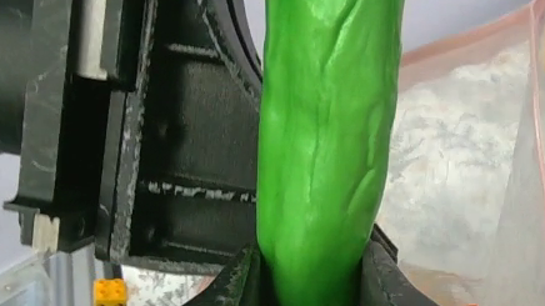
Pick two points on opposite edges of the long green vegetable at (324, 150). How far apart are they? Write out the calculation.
Physical span ≈ 2.9 cm
Endpoints: (258, 146), (388, 154)
Span in pixels = √((388 - 258)² + (154 - 146)²) = 130 px
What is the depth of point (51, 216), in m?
0.134
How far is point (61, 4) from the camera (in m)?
0.131
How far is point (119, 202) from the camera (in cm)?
14.7
